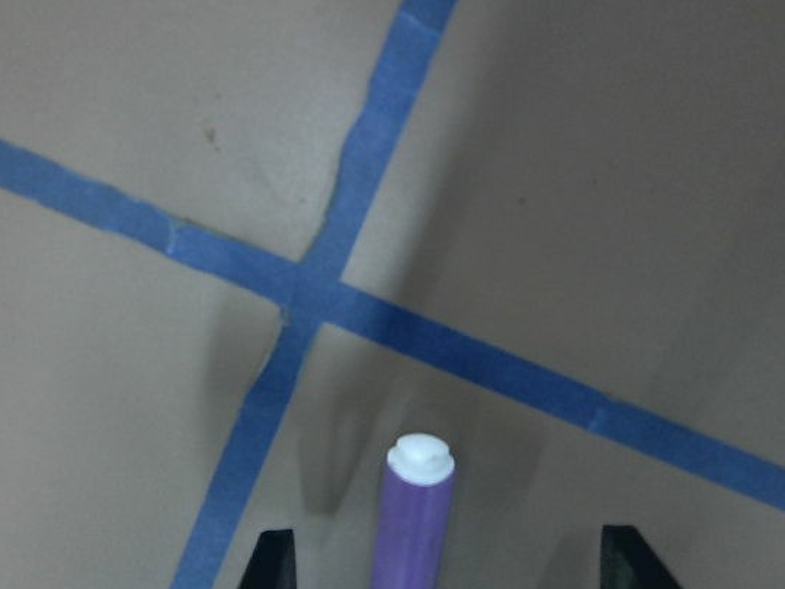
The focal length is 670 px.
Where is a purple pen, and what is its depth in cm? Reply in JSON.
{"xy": [416, 493], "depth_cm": 14.7}
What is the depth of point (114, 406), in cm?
15.7
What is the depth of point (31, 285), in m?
0.148
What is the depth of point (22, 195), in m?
0.142
